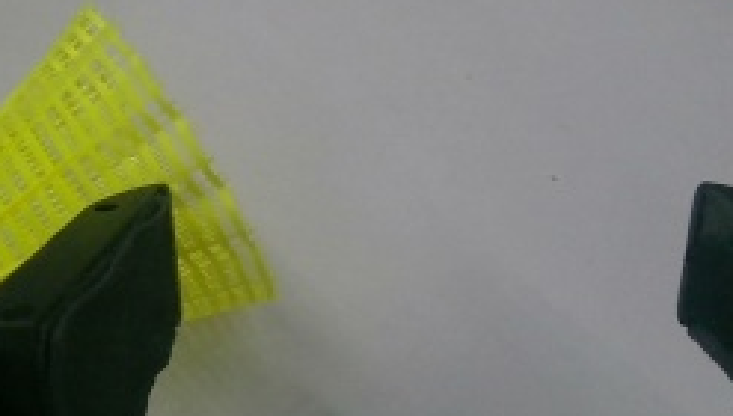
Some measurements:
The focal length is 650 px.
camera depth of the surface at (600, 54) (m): 0.247
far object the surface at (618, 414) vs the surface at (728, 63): surface at (728, 63)
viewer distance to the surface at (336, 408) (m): 0.140
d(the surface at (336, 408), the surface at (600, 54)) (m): 0.177
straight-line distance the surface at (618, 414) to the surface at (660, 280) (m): 0.047
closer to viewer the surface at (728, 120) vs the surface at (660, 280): surface at (660, 280)
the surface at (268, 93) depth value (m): 0.186
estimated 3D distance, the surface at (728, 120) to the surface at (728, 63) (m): 0.040
